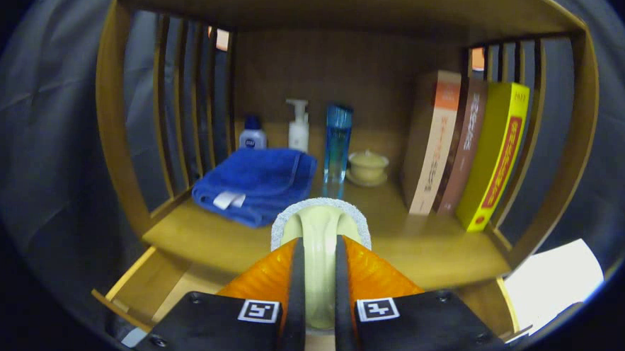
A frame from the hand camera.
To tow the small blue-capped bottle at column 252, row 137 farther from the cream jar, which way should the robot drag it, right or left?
Left.

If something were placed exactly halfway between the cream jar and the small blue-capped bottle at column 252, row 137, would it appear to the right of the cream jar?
No.

